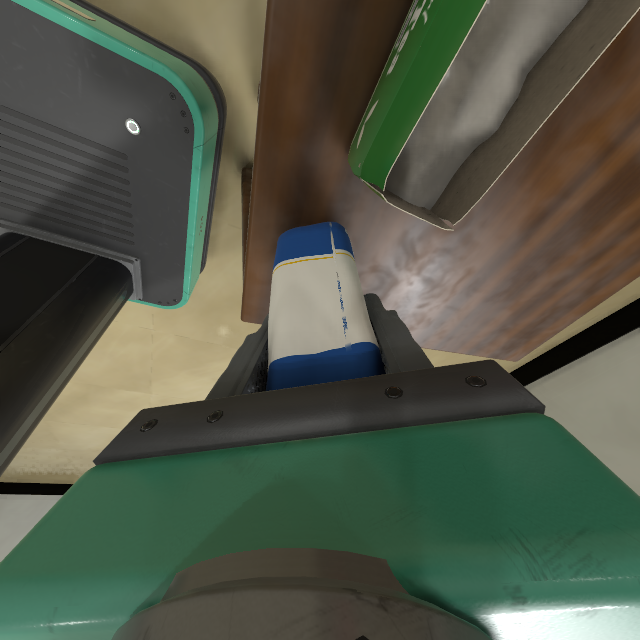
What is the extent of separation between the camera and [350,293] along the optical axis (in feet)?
0.44

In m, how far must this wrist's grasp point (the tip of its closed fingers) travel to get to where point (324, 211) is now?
0.09

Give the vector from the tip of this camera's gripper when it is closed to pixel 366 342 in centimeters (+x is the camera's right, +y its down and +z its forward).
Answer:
(1.7, 1.2, -7.7)

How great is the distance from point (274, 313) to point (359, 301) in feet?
0.15

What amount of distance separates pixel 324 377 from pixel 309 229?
0.396 ft

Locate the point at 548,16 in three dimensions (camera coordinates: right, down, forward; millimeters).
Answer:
(105, -139, 115)

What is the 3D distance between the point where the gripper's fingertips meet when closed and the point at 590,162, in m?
0.24

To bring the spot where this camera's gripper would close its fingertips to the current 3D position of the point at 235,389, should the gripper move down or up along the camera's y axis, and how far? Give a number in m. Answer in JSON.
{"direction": "down", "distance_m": 0.030}

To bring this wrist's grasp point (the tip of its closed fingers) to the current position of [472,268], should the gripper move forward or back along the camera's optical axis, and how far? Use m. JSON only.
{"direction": "forward", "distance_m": 0.077}

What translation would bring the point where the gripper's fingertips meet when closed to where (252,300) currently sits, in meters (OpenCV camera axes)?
(-0.078, -0.019, 0.092)

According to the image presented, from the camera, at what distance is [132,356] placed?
1.23 meters

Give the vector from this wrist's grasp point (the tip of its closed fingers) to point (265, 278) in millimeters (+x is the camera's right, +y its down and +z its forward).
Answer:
(-59, -40, 72)

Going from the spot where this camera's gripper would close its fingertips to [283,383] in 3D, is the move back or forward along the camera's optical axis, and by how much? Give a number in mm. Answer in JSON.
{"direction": "back", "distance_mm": 79}

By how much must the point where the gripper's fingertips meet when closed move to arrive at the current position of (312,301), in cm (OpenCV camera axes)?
(-0.7, -0.8, -5.0)

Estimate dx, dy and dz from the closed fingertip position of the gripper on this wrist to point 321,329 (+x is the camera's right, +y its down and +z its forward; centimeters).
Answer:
(-0.2, 0.7, -6.4)

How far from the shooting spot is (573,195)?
0.698 feet

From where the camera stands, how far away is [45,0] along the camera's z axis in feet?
1.04

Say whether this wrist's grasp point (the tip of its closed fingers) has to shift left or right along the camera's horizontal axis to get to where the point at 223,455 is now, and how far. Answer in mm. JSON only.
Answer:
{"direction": "left", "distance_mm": 25}

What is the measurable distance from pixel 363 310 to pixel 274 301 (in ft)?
0.17

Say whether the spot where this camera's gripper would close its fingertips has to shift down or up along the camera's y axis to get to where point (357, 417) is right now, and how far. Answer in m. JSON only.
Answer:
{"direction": "down", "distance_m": 0.026}
